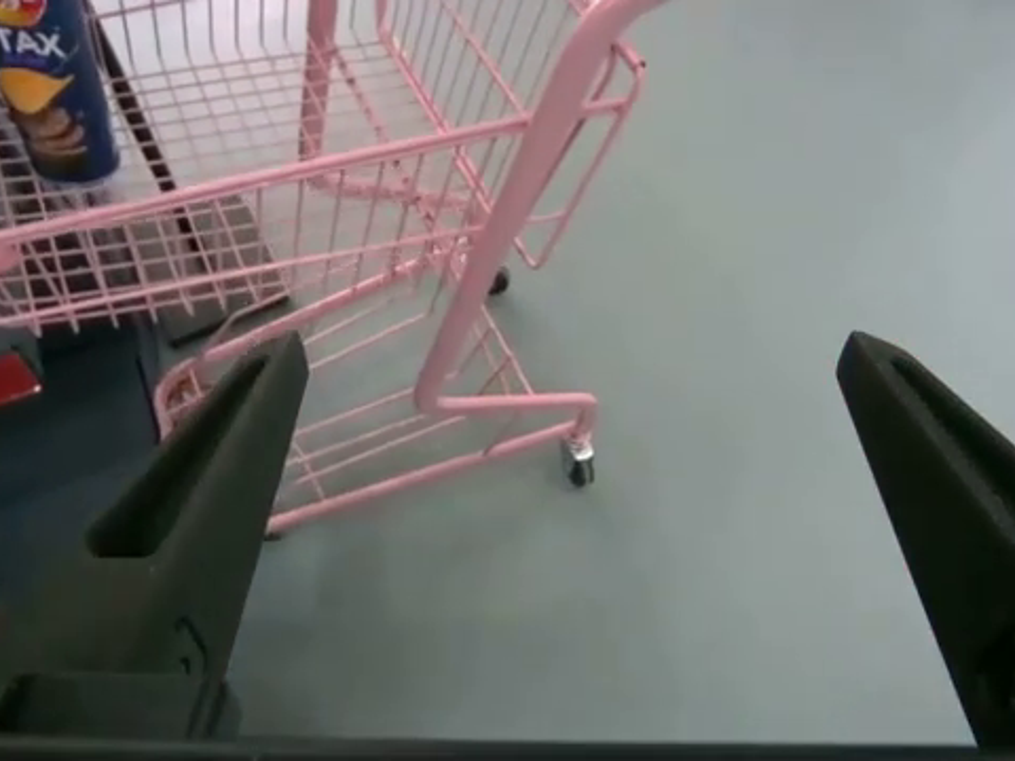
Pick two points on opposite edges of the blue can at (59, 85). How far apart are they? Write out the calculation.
Physical size ≈ 6.4 cm
Opposite edges: (6, 98), (98, 76)
Apparent size = √((98 - 6)² + (98 - 76)²) = 95 px
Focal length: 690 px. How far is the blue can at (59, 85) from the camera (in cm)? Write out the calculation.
Distance from the camera = focal length × physical size / apparent size = 690 × 6.4 / 95 = 46.5 cm
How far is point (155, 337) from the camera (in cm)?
113.5
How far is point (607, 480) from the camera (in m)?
1.15
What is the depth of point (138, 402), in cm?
99.9
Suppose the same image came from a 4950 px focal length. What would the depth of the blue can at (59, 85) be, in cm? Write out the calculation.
Distance from the camera = focal length × physical size / apparent size = 4950 × 6.4 / 95 = 333.5 cm
